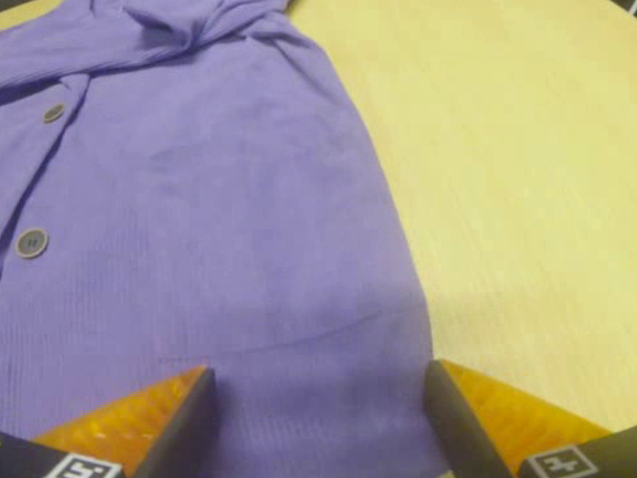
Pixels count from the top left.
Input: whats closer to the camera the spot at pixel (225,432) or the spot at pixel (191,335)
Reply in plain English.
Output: The spot at pixel (225,432) is closer to the camera.
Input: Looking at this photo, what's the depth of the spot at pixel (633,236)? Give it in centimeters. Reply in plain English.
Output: Estimated at 19.3cm.
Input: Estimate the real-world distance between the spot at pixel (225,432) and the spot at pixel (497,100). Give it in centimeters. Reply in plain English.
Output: I get 28.0cm.
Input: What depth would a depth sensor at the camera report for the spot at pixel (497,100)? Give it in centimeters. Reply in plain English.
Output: About 26.2cm from the camera.
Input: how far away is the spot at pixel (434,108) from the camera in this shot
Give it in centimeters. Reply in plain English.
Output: The spot at pixel (434,108) sits about 25.9cm away.
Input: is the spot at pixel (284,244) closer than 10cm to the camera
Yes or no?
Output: no
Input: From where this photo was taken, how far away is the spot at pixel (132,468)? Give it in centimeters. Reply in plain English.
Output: Its depth is about 8.3cm.
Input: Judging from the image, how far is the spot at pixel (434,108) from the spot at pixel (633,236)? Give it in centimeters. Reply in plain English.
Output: The distance is about 15.9cm.
